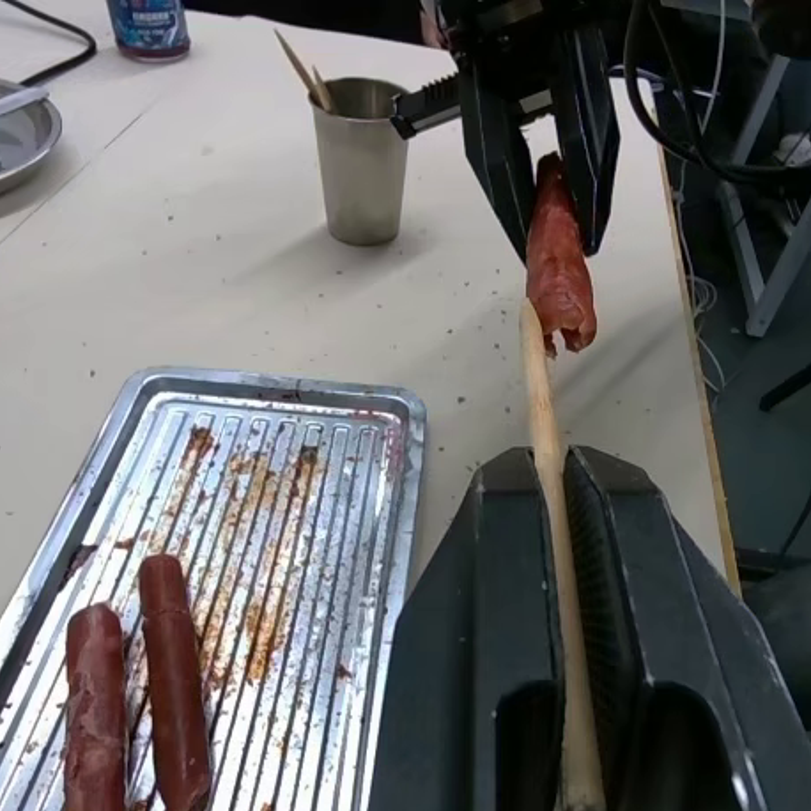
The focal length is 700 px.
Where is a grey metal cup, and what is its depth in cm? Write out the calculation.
Pixel: (362, 149)
Edge pixels: (357, 78), (363, 244)
Size in the image = √((363 - 357)² + (244 - 78)²) = 166 px
Real size ≈ 9.6 cm
Distance = focal length × real size / size in the image = 700 × 9.6 / 166 = 40.5 cm
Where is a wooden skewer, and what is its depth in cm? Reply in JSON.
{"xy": [581, 780], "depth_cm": 6.5}
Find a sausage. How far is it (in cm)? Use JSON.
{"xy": [179, 739], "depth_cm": 21.5}
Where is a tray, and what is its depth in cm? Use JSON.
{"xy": [278, 482], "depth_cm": 30.5}
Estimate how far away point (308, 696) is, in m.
0.242
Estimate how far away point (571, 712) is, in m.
0.068
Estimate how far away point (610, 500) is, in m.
0.075
